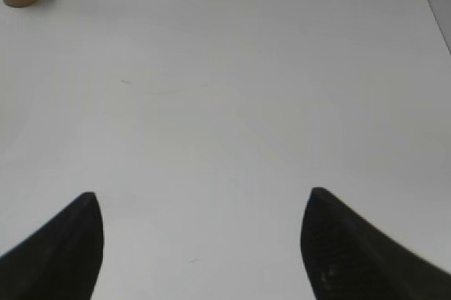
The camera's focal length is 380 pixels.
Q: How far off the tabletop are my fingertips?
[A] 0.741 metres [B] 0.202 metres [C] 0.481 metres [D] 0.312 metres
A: [B]
